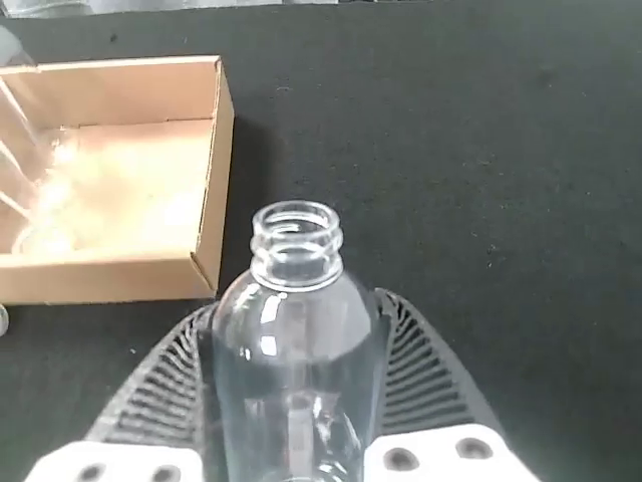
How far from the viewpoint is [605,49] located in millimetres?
317

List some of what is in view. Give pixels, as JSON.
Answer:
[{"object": "clear bottle", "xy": [297, 340]}]

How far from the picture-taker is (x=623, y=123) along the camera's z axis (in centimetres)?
28.7

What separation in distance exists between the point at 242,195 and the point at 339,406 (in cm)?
19.8

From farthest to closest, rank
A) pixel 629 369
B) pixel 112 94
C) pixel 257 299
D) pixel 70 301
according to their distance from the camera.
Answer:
pixel 112 94 → pixel 70 301 → pixel 629 369 → pixel 257 299

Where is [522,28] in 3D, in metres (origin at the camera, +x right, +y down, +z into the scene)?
(0.150, -0.150, 0.333)

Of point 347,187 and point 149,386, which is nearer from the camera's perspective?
point 149,386

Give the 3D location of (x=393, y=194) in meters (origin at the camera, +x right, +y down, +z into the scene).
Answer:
(0.048, -0.025, 0.277)

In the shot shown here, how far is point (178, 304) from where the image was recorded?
0.845 ft

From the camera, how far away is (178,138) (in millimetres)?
318

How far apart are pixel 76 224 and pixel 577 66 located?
34.8 centimetres

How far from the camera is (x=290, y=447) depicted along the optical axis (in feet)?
0.35

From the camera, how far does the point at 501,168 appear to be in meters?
0.28

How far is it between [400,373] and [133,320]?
203 millimetres

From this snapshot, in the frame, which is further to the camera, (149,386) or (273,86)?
(273,86)

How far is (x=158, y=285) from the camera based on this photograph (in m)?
0.24

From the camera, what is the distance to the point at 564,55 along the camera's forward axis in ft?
1.04

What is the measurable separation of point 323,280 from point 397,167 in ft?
0.64
